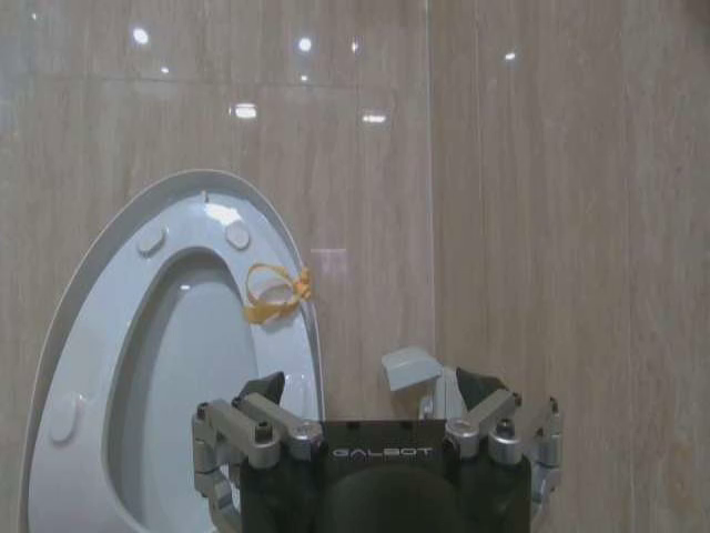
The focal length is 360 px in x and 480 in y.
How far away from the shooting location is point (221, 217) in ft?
1.704

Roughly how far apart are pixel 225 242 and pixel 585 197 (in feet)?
1.438

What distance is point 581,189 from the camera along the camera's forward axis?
14.78 inches

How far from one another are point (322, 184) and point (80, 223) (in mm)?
496

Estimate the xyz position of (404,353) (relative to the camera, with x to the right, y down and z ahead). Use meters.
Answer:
(0.100, 0.127, 0.762)

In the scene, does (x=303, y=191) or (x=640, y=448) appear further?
(x=303, y=191)

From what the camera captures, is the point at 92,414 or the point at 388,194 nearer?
the point at 92,414

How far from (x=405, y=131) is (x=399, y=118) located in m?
0.027

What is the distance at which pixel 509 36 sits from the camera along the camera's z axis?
51.5 cm

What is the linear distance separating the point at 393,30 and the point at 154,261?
2.181ft

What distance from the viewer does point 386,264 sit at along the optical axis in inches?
32.28

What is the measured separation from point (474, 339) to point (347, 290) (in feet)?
0.958

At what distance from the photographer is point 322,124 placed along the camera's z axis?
82.0cm

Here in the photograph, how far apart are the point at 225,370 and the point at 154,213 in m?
0.201

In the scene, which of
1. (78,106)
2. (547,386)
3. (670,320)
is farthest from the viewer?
(78,106)

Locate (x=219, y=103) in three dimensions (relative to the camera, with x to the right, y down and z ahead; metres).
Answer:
(-0.301, -0.278, 0.792)

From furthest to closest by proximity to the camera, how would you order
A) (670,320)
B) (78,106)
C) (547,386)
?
(78,106) → (547,386) → (670,320)

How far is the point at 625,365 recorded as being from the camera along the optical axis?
321 millimetres

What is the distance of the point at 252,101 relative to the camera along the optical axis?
80.1cm

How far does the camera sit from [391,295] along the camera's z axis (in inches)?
32.15

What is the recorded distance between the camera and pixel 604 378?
0.345 m

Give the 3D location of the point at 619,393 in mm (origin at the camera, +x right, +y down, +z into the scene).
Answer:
(239, 82, 326)

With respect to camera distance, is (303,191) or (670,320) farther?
(303,191)
